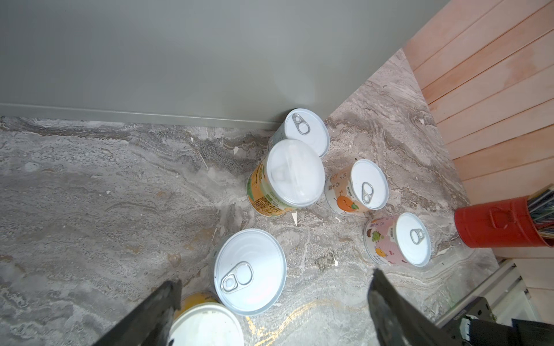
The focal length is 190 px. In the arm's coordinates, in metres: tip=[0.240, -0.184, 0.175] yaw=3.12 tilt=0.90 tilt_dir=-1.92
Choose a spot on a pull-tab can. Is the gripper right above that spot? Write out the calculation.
Pull-tab can: at (250, 271)
Spot straight below the gripper: (228, 275)
Gap right in the picture ≈ 0.022 m
Gap up in the picture ≈ 0.002 m
Picture right, in the arm's axes = (cos(yaw), sin(yaw)) = (cos(3.12), sin(3.12)) = (-1.000, 0.022)
Picture up, in the arm's axes = (-sin(yaw), cos(yaw)) = (-0.022, -1.000)
Move = gap right × picture right + gap up × picture up = 0.022 × (-1.000, 0.022) + 0.002 × (-0.022, -1.000) = (-0.022, -0.002) m
Goal = tip + move = (0.240, -0.184) + (-0.022, -0.002) = (0.218, -0.186) m
Length of the move = √((-0.022)² + (-0.002)²) = 0.022 m
Lined up (within 0.02 m)? 0.022 ≥ 0.02, so no
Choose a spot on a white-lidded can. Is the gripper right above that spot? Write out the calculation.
White-lidded can: at (207, 326)
Spot straight below the gripper: (228, 275)
Gap right in the picture ≈ -0.016 m
Gap up in the picture ≈ -0.033 m
Picture right, in the arm's axes = (cos(yaw), sin(yaw)) = (cos(3.12), sin(3.12)) = (-1.000, 0.022)
Picture up, in the arm's axes = (-sin(yaw), cos(yaw)) = (-0.022, -1.000)
Move = gap right × picture right + gap up × picture up = -0.016 × (-1.000, 0.022) + (-0.033) × (-0.022, -1.000) = (0.017, 0.033) m
Goal = tip + move = (0.240, -0.184) + (0.017, 0.033) = (0.257, -0.151) m
Length of the move = √(0.017² + 0.033²) = 0.037 m
Lined up (within 0.02 m)? 0.037 ≥ 0.02, so no
